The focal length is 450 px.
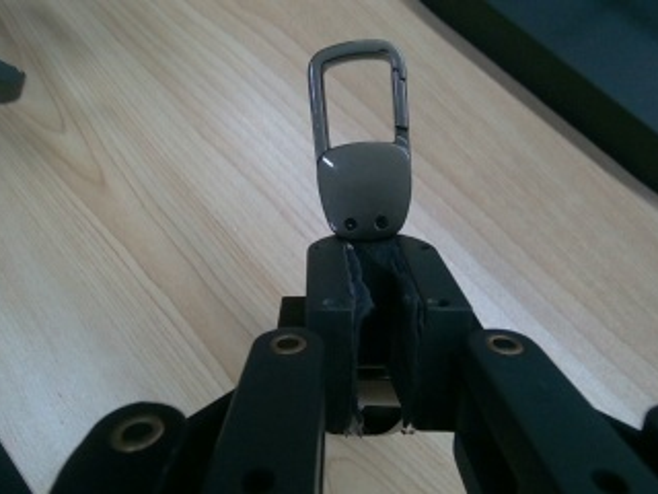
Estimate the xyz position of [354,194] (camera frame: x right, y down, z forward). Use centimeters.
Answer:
(0.6, -1.2, 10.2)

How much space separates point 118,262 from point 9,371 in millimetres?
65

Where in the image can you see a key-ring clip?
(360, 140)

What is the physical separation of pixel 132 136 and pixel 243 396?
21.0 cm

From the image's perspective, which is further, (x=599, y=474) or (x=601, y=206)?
(x=601, y=206)

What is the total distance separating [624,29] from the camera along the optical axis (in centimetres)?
25.4

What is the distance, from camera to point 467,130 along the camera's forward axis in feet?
0.772

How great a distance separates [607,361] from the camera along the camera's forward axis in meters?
0.201

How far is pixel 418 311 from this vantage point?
0.079m

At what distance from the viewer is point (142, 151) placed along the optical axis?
9.07 inches

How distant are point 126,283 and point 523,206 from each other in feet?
0.643

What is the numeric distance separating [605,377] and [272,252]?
0.162m

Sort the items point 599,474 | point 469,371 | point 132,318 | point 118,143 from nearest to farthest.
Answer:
point 599,474, point 469,371, point 132,318, point 118,143

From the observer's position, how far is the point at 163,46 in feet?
0.821

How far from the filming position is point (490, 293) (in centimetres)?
21.0

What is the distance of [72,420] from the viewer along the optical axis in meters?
0.192

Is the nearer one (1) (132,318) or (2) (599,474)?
(2) (599,474)

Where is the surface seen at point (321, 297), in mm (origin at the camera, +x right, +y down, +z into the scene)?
(-1, 9, 81)
